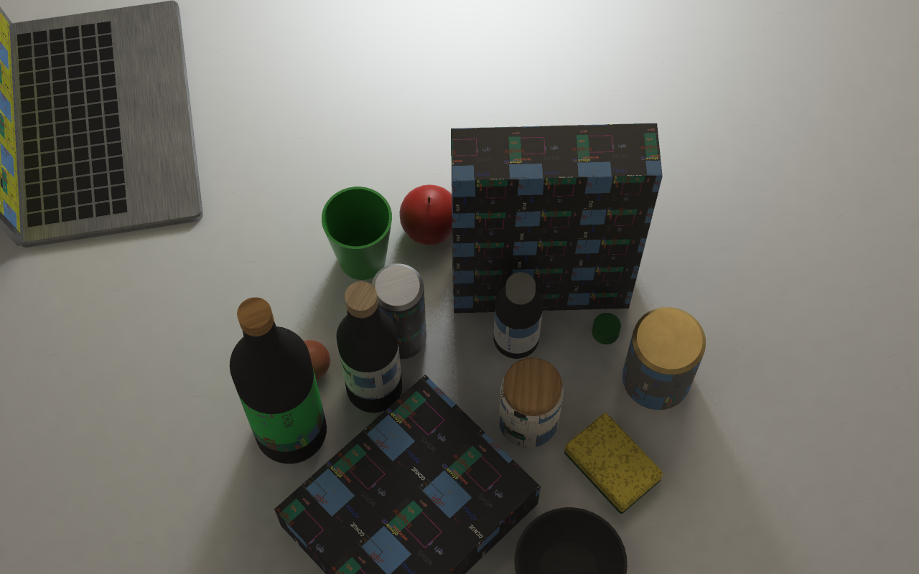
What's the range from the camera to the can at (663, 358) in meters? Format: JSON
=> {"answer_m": 1.45}
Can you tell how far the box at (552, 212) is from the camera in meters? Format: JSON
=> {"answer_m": 1.39}
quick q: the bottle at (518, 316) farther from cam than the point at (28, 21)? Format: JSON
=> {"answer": false}
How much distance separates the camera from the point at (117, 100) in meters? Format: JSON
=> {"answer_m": 1.70}
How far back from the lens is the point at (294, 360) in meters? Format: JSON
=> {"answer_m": 1.34}
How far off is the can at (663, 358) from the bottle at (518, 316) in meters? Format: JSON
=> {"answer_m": 0.15}
